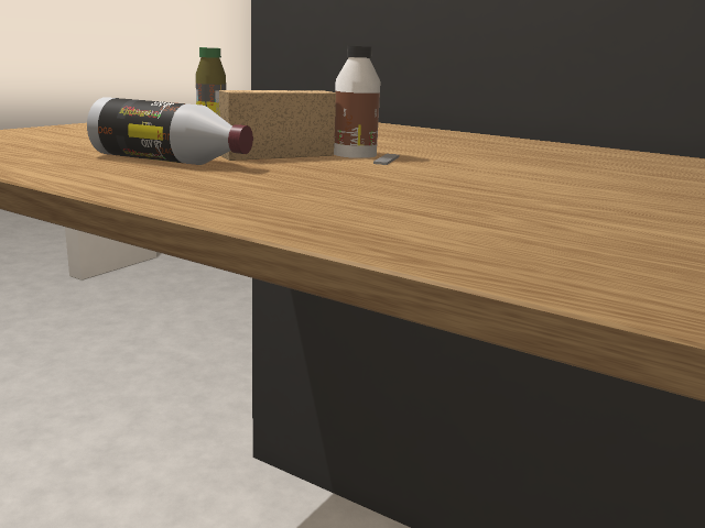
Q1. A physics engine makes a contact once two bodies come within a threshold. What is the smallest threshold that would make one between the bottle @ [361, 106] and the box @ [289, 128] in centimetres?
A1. ~0.5 cm

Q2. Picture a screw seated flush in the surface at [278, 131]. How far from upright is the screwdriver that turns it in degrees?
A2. ~90°

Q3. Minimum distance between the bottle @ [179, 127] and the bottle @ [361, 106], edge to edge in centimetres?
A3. ~14.2 cm

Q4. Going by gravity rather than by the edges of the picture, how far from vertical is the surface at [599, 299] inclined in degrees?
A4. ~90°

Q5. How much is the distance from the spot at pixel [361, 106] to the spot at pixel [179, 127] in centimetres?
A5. ~22.7 cm

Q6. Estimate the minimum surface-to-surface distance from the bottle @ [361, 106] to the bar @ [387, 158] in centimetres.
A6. ~1.2 cm

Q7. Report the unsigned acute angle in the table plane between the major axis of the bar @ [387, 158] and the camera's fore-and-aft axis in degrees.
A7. ~16°

